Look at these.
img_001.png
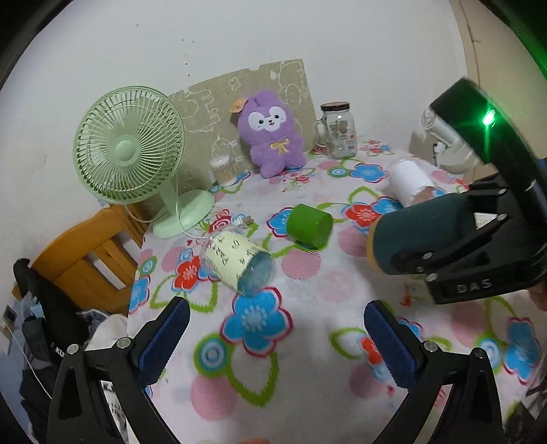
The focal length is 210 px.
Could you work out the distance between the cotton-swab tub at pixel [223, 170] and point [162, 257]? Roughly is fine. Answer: 261 mm
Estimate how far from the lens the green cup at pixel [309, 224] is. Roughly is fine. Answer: 267 mm
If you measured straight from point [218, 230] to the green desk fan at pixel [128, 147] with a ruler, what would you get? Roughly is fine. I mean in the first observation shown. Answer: 226 mm
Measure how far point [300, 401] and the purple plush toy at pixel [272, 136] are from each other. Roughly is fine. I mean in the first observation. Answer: 484 mm
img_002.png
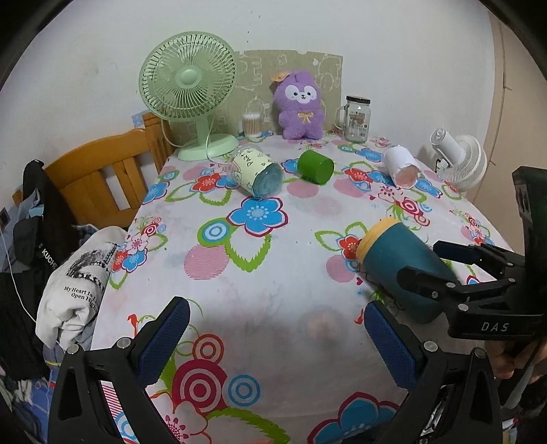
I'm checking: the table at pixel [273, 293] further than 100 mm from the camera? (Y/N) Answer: Y
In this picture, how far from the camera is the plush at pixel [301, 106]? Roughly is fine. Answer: 494 mm
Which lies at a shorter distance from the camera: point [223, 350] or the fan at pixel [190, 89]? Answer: point [223, 350]
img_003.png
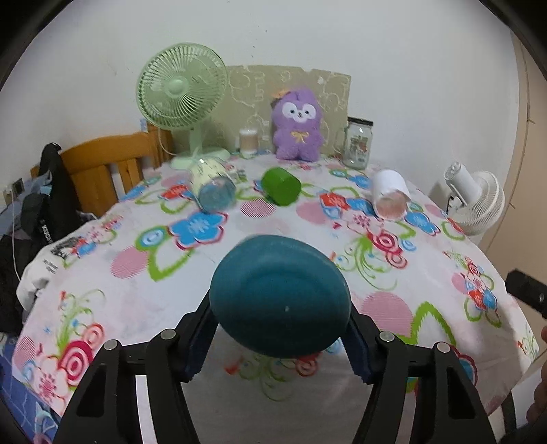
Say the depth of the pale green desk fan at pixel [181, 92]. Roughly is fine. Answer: 332 mm
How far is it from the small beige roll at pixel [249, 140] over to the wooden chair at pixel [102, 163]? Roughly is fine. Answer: 576 mm
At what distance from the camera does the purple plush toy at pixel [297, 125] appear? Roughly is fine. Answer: 495 mm
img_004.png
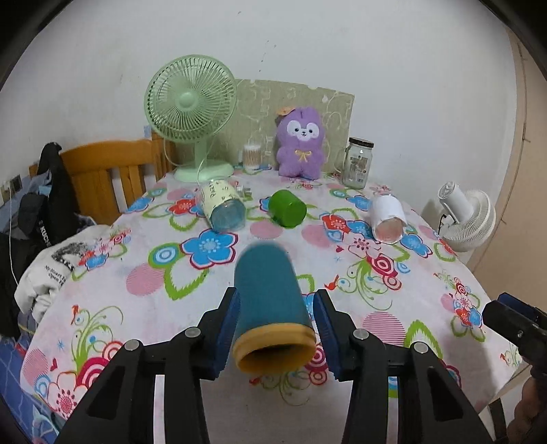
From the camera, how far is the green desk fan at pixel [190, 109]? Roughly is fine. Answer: 360 mm
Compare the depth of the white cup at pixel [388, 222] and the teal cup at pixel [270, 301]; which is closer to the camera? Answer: the teal cup
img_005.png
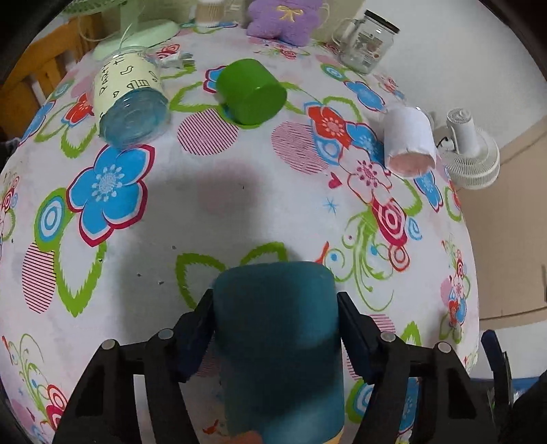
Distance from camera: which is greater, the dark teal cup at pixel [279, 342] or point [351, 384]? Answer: point [351, 384]
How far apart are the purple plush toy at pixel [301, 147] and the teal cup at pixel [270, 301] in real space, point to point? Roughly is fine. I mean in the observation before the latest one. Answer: 497 mm
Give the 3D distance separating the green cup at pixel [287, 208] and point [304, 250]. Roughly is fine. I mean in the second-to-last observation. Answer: 72 mm
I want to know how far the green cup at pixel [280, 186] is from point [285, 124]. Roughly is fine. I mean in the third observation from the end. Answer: 300 mm
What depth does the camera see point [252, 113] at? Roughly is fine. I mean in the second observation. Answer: 551 mm
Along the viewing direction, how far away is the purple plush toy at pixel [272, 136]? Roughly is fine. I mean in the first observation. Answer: 442 mm
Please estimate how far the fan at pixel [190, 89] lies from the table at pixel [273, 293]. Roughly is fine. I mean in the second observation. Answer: 411 mm
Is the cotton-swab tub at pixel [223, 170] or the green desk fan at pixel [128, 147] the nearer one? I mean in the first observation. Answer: the green desk fan
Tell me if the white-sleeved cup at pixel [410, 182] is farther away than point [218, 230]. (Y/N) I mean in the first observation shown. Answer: N
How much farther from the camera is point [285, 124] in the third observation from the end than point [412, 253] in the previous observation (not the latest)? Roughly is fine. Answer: 184 mm
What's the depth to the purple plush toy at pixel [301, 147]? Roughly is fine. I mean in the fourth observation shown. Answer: 532 mm
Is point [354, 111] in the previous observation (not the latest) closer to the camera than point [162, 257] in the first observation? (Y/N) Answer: N
